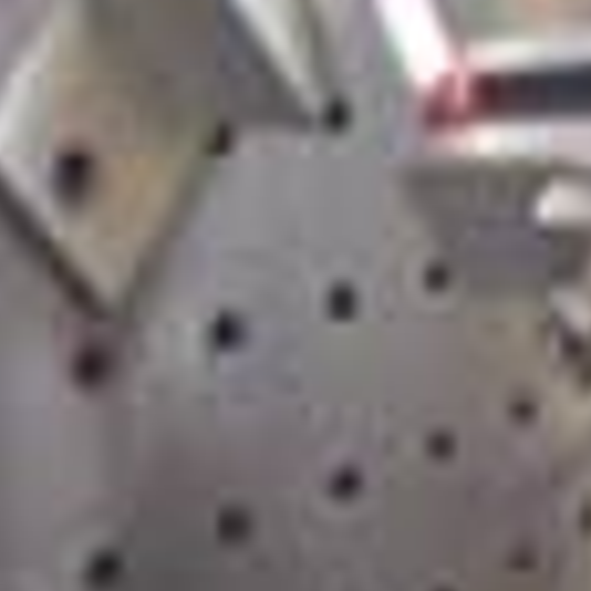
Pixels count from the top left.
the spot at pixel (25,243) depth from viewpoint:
6.0 inches
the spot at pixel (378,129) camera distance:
7.7 inches
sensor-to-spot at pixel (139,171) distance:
6.3 inches
